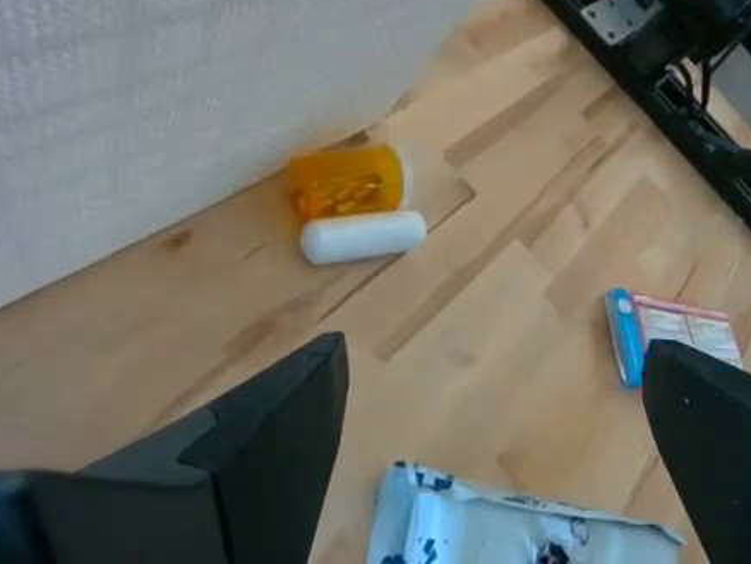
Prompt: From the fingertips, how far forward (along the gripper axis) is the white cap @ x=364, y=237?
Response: ~24.1 centimetres

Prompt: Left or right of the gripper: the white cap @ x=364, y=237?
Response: Left

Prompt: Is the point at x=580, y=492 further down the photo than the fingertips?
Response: Yes

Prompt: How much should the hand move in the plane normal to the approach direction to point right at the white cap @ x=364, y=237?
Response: 6.2 centimetres left, then 5.0 centimetres down

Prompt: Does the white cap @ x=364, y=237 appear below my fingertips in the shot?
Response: No

